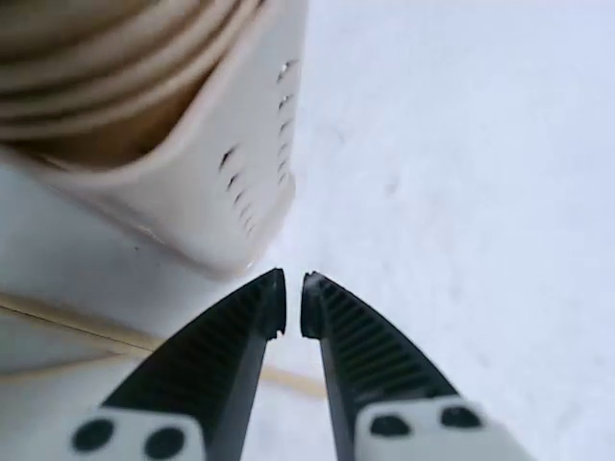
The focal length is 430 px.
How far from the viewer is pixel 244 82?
83mm

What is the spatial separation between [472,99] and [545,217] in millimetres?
78

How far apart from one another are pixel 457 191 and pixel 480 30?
10.4 centimetres

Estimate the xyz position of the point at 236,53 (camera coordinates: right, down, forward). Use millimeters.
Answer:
(-13, -30, 73)

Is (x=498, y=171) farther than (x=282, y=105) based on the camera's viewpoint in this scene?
Yes

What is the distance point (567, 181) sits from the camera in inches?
9.60

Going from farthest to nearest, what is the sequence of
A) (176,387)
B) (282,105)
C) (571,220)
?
1. (571,220)
2. (282,105)
3. (176,387)

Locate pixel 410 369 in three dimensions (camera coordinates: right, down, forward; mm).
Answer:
(20, 30, 94)

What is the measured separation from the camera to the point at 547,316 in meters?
0.226

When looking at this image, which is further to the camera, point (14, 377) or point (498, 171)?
point (498, 171)

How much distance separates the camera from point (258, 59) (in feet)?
0.268

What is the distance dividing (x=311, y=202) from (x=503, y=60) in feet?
0.475

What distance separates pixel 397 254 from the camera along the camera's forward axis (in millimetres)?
229

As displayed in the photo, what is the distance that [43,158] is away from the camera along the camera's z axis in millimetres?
70

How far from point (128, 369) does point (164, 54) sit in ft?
0.596

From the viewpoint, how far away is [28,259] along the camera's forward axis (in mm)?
216

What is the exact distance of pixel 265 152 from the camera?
13.2 cm

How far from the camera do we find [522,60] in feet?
0.851

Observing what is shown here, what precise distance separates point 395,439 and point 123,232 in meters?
0.189

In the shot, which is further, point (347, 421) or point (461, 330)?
point (461, 330)

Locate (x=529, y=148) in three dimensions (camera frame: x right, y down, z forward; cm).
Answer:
(12.1, -4.7, 24.7)

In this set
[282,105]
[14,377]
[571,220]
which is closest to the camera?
[282,105]
